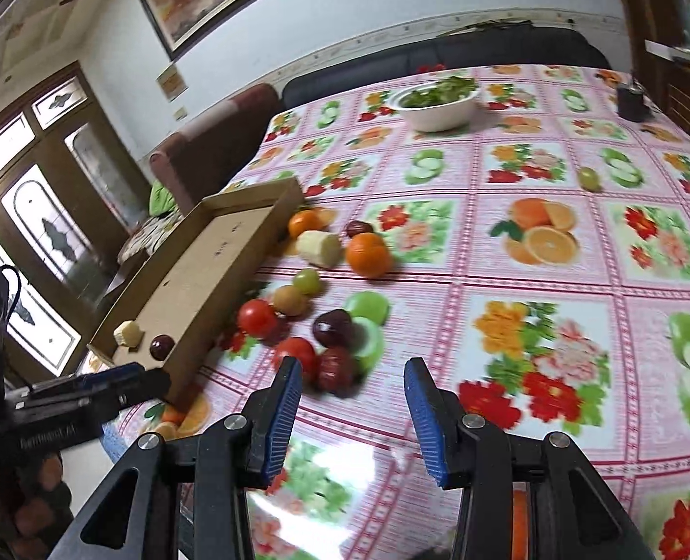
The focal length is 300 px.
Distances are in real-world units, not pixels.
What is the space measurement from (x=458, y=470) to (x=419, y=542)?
0.082m

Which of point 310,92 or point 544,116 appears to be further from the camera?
point 310,92

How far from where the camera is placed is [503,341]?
0.161m

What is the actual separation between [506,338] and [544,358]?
28 mm

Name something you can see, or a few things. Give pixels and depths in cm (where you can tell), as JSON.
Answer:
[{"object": "shallow cardboard tray", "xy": [243, 199], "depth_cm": 42.3}, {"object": "fruit-print tablecloth", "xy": [538, 292], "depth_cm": 17.3}, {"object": "lone green fruit", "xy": [590, 177], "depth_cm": 20.4}, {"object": "small dark cup", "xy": [632, 101]}, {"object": "pale yellow chunk", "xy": [126, 332], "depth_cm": 28.3}, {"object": "dark red plum", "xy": [161, 347], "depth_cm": 24.3}]

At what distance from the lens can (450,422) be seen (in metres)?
0.076

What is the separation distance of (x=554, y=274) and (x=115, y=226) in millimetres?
3501

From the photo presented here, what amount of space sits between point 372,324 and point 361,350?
0.021m

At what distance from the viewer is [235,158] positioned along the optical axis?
1518 mm

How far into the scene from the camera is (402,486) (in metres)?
0.122

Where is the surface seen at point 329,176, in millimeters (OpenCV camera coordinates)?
(-22, -148, 414)

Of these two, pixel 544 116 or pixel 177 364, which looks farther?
pixel 544 116

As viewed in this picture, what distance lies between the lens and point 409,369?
4.37 inches

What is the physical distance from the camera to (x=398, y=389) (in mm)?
167

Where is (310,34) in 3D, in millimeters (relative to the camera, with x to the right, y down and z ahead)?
(-216, -1506, 1385)

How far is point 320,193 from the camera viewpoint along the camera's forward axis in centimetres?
38.9

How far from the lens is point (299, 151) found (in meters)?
0.547
